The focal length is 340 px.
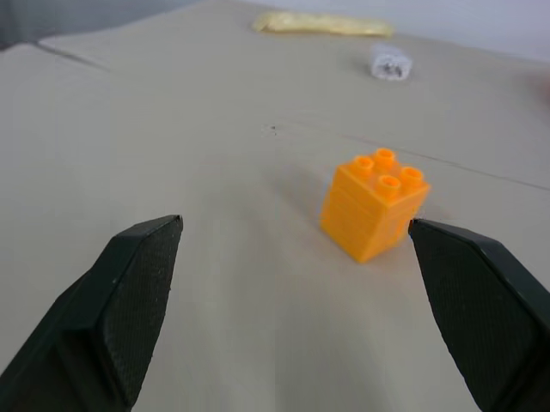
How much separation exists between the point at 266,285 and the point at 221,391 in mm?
47

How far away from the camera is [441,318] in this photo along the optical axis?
81 millimetres

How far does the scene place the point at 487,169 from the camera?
0.24 metres

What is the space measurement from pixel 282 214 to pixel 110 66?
24.9 centimetres

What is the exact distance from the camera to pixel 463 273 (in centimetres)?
7.5

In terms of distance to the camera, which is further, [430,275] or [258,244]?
[258,244]

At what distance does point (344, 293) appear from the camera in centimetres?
14.5

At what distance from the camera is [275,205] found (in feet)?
0.61

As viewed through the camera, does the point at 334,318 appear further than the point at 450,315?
Yes

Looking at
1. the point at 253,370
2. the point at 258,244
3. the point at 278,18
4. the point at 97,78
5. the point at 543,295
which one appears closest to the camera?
the point at 543,295

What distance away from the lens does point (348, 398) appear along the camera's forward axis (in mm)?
111

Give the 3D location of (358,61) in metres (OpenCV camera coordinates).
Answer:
(0.099, -0.173, 0.398)

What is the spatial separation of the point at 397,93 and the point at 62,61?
0.32 meters

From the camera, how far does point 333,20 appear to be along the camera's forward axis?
1.603 ft

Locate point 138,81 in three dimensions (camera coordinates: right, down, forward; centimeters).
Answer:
(-12.0, -11.2, 29.6)

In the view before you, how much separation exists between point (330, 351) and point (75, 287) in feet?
0.30

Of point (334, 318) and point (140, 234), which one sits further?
point (334, 318)

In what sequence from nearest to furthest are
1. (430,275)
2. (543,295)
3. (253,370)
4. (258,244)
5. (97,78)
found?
(543,295) → (430,275) → (253,370) → (258,244) → (97,78)

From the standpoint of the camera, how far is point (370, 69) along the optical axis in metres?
0.38

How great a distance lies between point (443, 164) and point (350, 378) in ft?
0.57

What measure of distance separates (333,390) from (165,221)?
8.0 centimetres

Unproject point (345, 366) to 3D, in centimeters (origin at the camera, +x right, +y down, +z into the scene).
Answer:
(2.5, 5.7, 12.0)

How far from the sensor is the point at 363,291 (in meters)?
0.15
